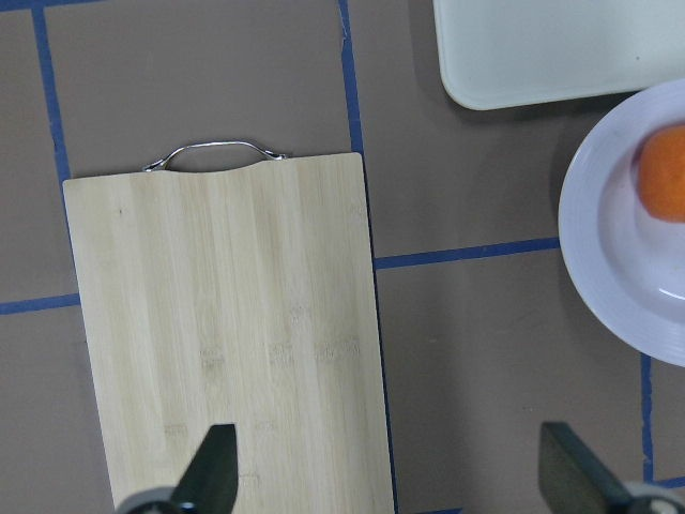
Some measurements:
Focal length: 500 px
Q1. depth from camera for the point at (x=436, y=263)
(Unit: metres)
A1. 0.431 m or so.

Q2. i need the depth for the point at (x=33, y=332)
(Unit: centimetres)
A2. Roughly 42.5 cm from the viewpoint.

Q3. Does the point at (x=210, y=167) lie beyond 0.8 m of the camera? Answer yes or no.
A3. No.

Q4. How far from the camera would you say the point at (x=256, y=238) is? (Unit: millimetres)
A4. Around 416 mm.

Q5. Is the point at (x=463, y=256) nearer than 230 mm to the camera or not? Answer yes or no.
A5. No.

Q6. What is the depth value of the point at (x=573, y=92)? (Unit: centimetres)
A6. It's roughly 41.6 cm from the lens.

